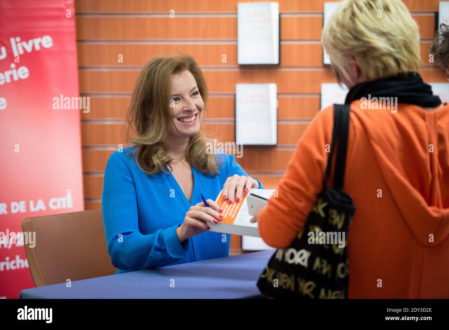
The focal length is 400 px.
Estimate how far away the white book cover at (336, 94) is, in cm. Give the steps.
Opposite edges: (320, 92), (347, 92)
Real span ≈ 25.3 cm
Span in pixels = 347 − 320 = 27 px
Distance = focal length × real span ÷ span in pixels = 400 × 25.3 ÷ 27 = 374.8 cm
